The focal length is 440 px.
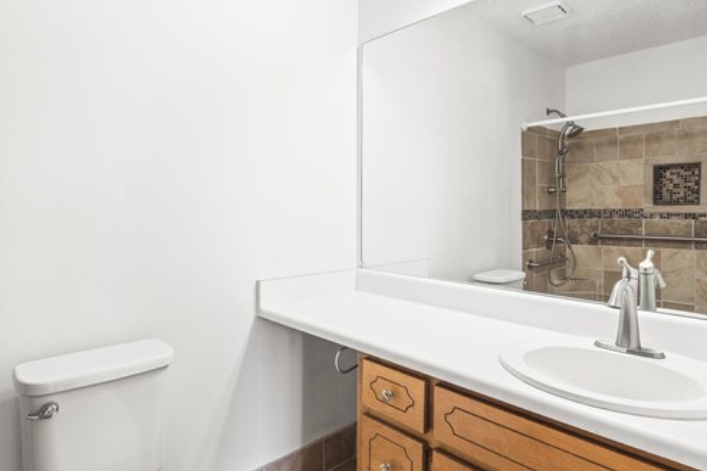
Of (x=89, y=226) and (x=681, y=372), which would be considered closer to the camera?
(x=681, y=372)

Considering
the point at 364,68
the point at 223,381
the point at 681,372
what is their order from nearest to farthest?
the point at 681,372
the point at 223,381
the point at 364,68

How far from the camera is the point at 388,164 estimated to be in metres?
2.09

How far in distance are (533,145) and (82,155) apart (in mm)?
1499

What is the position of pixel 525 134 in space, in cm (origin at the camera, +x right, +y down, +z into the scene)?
(62, -37, 159)

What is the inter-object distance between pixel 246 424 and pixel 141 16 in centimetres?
156

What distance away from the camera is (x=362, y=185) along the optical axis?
215cm

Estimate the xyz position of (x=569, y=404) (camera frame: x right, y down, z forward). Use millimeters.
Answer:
(454, 354, 951)

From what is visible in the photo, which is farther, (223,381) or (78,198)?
(223,381)

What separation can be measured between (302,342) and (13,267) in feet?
3.67

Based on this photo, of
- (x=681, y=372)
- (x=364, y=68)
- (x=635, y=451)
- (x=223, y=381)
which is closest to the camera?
(x=635, y=451)

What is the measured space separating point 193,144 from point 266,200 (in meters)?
0.37

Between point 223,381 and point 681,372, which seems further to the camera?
point 223,381

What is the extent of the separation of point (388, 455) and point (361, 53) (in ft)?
5.70

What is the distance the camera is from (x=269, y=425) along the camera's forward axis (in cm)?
187

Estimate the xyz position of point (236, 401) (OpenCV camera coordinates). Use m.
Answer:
(-0.46, 0.65, 1.76)

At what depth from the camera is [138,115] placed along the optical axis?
144cm

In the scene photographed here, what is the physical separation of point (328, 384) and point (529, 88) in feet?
5.01

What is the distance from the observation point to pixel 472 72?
1.76 meters

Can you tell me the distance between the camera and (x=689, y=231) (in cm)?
128

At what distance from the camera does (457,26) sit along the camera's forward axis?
5.84ft

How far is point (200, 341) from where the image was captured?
163 cm

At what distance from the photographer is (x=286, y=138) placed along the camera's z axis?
1.85m
